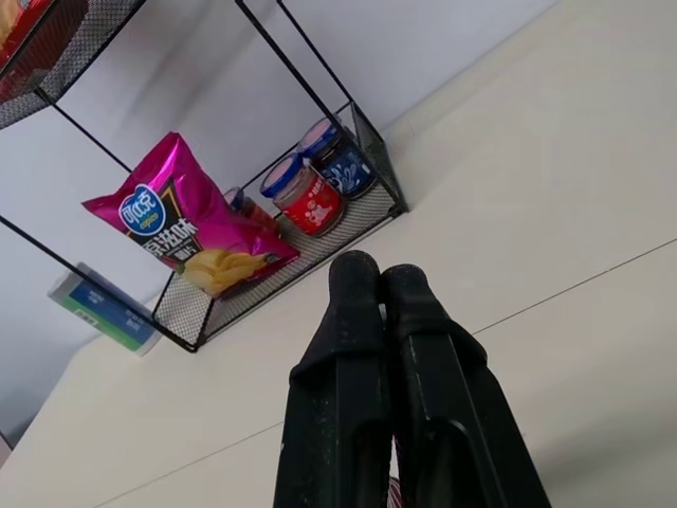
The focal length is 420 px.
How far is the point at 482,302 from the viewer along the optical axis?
0.257 metres

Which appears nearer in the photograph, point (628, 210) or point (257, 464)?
point (628, 210)

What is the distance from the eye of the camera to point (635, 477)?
0.506ft

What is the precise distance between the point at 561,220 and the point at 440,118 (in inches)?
10.07

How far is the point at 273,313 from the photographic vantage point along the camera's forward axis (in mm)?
419

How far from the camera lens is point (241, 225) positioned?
0.438m

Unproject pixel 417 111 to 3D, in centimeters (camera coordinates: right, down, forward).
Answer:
(10.9, -18.6, 52.8)

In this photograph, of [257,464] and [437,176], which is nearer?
[257,464]

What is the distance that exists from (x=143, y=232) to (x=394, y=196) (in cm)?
25.1

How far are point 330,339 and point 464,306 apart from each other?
0.213m

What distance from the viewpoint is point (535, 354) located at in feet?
0.693

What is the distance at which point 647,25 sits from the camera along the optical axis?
1.118 ft

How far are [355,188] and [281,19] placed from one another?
23.6 cm

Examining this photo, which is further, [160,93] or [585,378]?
[160,93]

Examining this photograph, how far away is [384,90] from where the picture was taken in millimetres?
545

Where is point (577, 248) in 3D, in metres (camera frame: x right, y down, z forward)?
(0.141, -0.006, 0.238)

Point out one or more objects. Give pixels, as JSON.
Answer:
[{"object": "wire rack", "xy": [369, 147]}]

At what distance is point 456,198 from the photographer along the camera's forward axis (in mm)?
350
